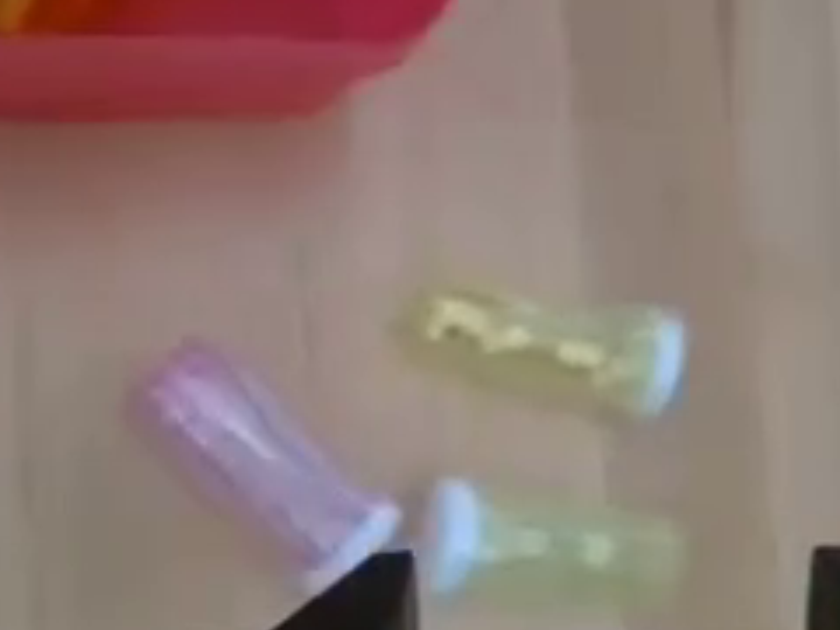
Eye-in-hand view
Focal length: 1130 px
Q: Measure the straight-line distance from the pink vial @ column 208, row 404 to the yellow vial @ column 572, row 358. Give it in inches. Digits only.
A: 3.5
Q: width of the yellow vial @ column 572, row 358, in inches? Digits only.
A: 0.9
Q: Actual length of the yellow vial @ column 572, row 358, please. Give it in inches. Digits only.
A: 2.7
